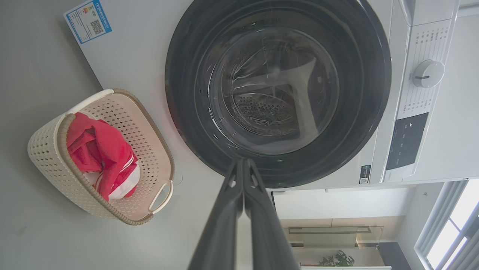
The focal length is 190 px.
In reality, the basket is 225 mm wide.
The Euclidean distance from the washing machine at pixel (290, 83) to the basket at pixel (113, 106) measures 411 mm.
